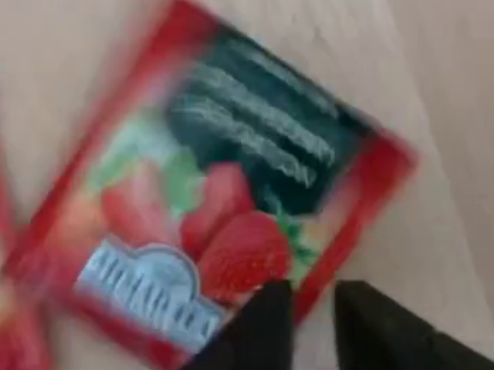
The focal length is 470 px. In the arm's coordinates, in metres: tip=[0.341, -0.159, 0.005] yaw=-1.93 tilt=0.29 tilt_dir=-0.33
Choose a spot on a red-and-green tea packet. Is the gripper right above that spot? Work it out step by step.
Red-and-green tea packet: at (224, 186)
Spot straight below the gripper: (312, 286)
Offset right in the picture ≈ -0.020 m
Offset up in the picture ≈ 0.024 m
Picture right, in the arm's axes = (cos(yaw), sin(yaw)) = (cos(-1.93), sin(-1.93)) = (-0.352, -0.936)
Picture up, in the arm's axes = (-sin(yaw), cos(yaw)) = (0.936, -0.352)
Move = offset right * picture right + offset up * picture up = -0.020 * (-0.352, -0.936) + 0.024 * (0.936, -0.352) = (0.030, 0.010) m
Target = tip + move = (0.341, -0.159) + (0.030, 0.010) = (0.371, -0.149) m
Length of the move = sqrt(0.030^2 + 0.010^2) = 0.032 m
Lined up (within 0.02 m)? 0.032 >= 0.02, so no
